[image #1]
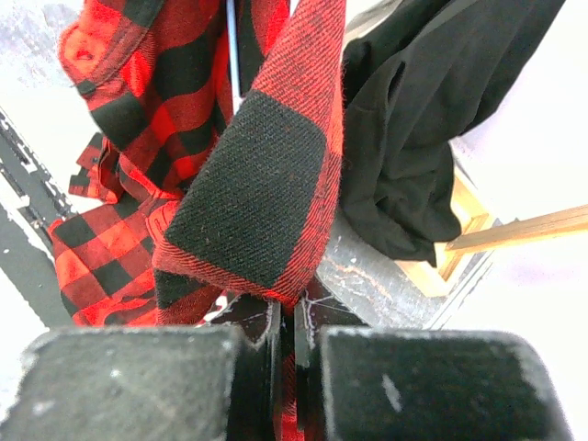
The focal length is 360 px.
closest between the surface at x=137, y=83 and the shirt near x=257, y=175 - the shirt near x=257, y=175
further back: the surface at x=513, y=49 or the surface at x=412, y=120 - the surface at x=513, y=49
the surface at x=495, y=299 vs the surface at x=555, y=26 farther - the surface at x=495, y=299
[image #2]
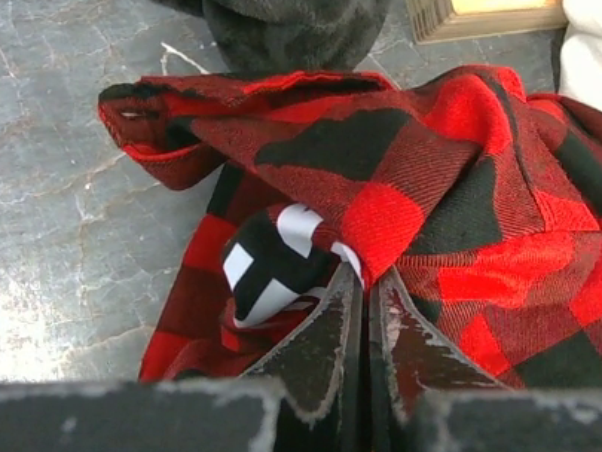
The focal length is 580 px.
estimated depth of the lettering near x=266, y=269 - 15.8 centimetres
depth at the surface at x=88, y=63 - 31.4 centimetres
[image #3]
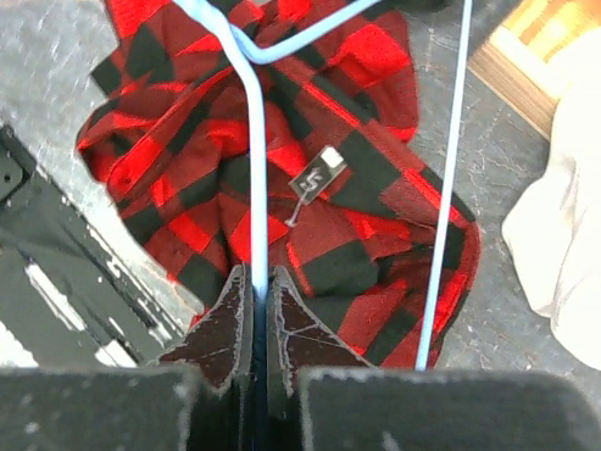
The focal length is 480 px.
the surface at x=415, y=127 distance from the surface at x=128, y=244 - 25.3 centimetres
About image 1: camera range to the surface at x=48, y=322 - 45.9 centimetres
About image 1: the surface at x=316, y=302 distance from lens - 9.1 centimetres
